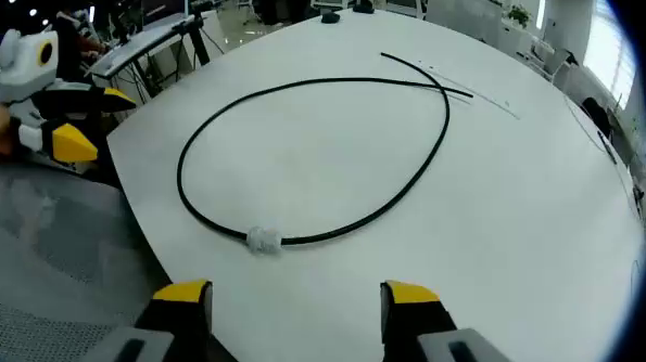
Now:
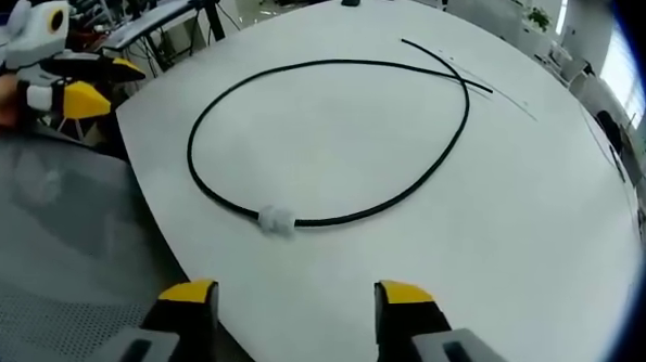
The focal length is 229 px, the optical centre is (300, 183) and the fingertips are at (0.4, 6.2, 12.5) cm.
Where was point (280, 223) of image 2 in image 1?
[266, 243]
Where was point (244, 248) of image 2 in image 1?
[235, 269]
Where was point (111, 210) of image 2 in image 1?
[105, 237]
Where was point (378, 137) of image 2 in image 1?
[360, 152]
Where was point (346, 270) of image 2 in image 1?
[338, 283]
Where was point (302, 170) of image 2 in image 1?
[287, 191]
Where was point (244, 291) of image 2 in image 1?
[239, 309]
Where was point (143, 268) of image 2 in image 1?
[140, 294]
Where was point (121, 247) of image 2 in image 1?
[116, 273]
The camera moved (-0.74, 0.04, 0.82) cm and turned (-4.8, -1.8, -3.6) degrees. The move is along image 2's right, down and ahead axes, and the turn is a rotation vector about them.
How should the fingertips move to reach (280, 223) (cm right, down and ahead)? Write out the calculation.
In image 1: (266, 243)
Lens distortion: small
Corrected for the turn = (266, 243) rotated by (4.8, 1.8, 3.6) degrees = (271, 221)
Parallax in x = 271 - 280 = -9 px, too small to triangulate
Depth by eye ~ 20.9 cm
Right of the camera = (x - centre x) * depth / focal length = (280 - 300) * 20.9 / 229 = -1.8 cm
Down from the camera = (y - centre y) * depth / focal length = (223 - 183) * 20.9 / 229 = 3.7 cm
From the fingertips = (right, down, depth) - fingertips = (-1.8, 3.7, 20.9) - (0.4, 6.2, 12.5) = (-2.2, -2.5, 8.4) cm
Would the fingertips close on that exact spot? no
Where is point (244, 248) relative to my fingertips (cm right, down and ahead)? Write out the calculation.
In image 1: (235, 269)
Lens distortion: small
Corrected for the turn = (235, 269) rotated by (4.8, 1.8, 3.6) degrees = (240, 243)
Parallax in y = 243 - 248 = -5 px, too small to triangulate
Depth by eye ~ 20.2 cm
Right of the camera ~ -5.2 cm
Down from the camera ~ 6.1 cm
From the fingertips = (right, down, depth) - fingertips = (-5.2, 6.1, 20.2) - (0.4, 6.2, 12.5) = (-5.6, -0.1, 7.7) cm
Would the fingertips close on that exact spot? no
